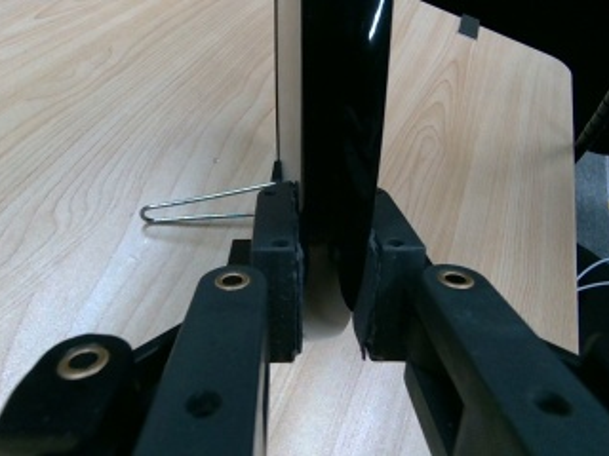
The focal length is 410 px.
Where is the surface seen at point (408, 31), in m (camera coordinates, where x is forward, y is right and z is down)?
(0.414, 0.103, -0.197)

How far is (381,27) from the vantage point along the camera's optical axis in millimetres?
69

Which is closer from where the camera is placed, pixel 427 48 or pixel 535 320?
pixel 535 320

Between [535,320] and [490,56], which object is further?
[490,56]

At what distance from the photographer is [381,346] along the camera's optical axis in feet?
0.299

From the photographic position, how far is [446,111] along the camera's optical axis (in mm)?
344

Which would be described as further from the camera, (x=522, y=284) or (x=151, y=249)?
(x=522, y=284)

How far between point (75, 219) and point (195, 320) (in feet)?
0.575

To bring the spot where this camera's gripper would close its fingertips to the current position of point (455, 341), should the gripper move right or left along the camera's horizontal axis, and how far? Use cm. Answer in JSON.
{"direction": "right", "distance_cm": 2.2}

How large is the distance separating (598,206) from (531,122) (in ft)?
4.150

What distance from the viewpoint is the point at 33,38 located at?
0.923 feet

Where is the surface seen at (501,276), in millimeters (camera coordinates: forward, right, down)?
(253, 119, 29)

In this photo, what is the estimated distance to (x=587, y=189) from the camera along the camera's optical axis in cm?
141.6

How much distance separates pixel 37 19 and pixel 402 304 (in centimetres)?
34.4

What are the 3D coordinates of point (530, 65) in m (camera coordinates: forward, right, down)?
(0.431, 0.232, -0.168)

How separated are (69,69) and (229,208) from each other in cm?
15.4

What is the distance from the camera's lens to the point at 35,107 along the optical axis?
0.805 feet

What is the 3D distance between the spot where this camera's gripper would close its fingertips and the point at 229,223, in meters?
0.129

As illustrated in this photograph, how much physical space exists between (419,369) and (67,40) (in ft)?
1.068

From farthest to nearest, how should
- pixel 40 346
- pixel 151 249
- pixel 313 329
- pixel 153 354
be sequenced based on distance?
pixel 151 249 > pixel 40 346 > pixel 313 329 > pixel 153 354

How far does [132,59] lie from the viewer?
0.292 metres

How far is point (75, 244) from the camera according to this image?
0.200m

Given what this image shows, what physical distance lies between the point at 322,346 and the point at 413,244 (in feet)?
0.416

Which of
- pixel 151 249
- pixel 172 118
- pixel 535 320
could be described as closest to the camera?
pixel 151 249

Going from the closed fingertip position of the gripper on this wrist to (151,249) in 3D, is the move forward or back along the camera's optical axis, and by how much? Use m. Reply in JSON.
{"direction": "forward", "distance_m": 0.101}

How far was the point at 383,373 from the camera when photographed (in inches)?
7.83

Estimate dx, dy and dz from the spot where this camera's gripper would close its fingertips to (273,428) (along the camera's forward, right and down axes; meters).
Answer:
(0.065, -0.014, 0.089)
